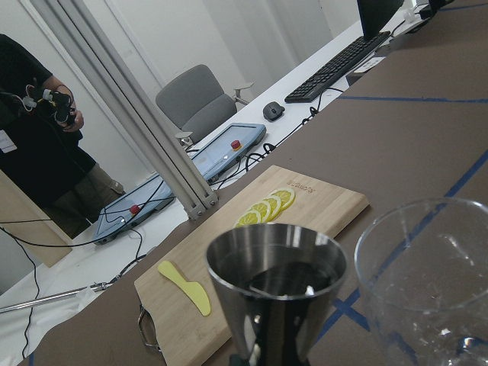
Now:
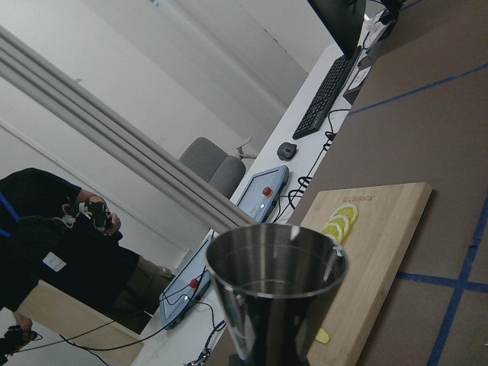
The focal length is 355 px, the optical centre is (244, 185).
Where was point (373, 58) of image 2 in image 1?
[391, 49]
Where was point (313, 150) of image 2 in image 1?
[295, 120]
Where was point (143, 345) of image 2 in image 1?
[71, 251]
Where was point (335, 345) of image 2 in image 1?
[211, 320]
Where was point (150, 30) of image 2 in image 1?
out of view
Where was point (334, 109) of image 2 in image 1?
[332, 86]
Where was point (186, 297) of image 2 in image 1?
[122, 220]
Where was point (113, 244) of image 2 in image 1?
[70, 143]
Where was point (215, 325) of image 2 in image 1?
[137, 256]
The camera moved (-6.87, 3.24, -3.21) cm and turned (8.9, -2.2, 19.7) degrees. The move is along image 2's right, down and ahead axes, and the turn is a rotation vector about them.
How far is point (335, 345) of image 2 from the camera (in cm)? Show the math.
Same point in image 1: (211, 320)
Lens distortion: small
Without the rotation = (211, 320) rotated by (-8.9, 2.2, -19.7) degrees = (283, 388)
Parallax in x = 283 − 335 = -52 px
Pixels from centre = 283 − 244 = 39 px
Depth = (focal length × move right − pixels from centre × move ahead) ÷ parallax = (355 × (-6.87) − 39 × (-3.21)) ÷ (-52) = (-2438.85 − (-125.19)) ÷ (-52) = -2313.66 ÷ (-52) = 44.5 cm
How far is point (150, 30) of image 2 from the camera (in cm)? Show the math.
Same point in image 1: out of view, so can't triangulate
Estimated depth ≈ 274.6 cm
